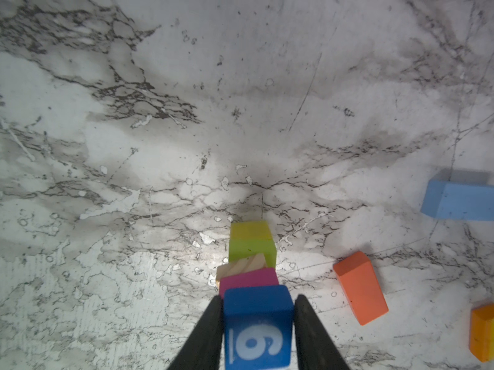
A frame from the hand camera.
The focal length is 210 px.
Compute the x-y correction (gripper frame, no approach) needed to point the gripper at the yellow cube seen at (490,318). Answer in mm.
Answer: Right by 243 mm, down by 119 mm.
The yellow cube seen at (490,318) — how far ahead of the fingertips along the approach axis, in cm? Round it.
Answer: 7 cm.
